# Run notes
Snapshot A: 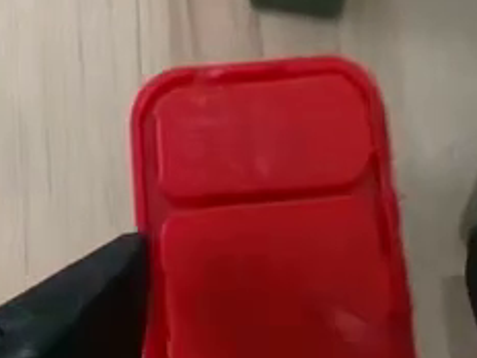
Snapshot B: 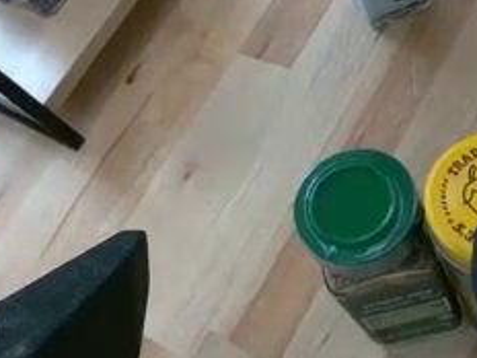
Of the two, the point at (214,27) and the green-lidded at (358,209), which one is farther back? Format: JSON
{"value": "point at (214,27)"}
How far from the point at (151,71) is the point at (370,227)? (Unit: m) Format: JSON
{"value_m": 0.28}
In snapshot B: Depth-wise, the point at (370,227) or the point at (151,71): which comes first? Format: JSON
{"value": "point at (370,227)"}
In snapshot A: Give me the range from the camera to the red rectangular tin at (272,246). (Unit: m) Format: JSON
{"value_m": 0.11}
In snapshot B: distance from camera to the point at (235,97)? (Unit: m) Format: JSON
{"value_m": 0.42}
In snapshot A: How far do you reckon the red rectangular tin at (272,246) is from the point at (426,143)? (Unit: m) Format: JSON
{"value_m": 0.11}
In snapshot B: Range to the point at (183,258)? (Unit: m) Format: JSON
{"value_m": 0.38}
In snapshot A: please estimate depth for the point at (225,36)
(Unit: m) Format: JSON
{"value_m": 0.21}
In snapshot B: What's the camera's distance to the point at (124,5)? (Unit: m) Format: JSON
{"value_m": 0.45}
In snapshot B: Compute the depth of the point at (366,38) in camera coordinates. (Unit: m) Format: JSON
{"value_m": 0.40}
